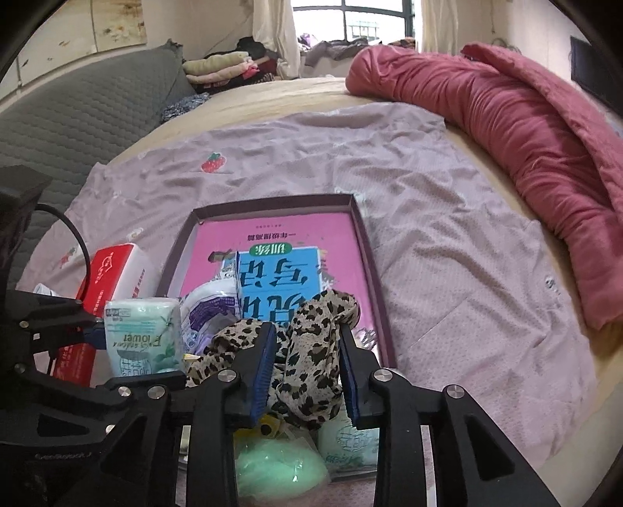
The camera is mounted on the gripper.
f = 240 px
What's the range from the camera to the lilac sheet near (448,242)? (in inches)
Around 9.9 inches.
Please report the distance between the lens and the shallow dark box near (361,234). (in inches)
The camera is 10.5 inches from the shallow dark box near (361,234).
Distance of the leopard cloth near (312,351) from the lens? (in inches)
Looks like 4.2 inches.
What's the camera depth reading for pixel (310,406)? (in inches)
About 3.8 inches from the camera.
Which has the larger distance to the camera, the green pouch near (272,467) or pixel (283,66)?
Pixel (283,66) sits farther back.
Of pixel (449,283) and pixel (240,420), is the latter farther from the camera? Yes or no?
No.
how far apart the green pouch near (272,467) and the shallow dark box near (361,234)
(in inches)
They're about 9.4 inches apart.
